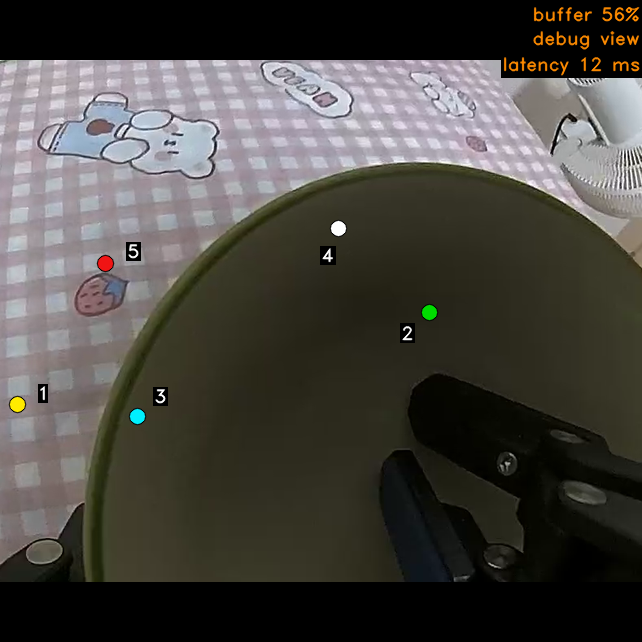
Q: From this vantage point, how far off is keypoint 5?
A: 27.5 cm.
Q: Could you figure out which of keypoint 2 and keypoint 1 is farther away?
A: Keypoint 1.
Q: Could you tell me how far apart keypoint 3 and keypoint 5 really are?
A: 23.2 cm.
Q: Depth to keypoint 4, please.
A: 9.2 cm.
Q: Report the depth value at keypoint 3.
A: 7.1 cm.
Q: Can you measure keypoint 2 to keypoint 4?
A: 3.7 cm.
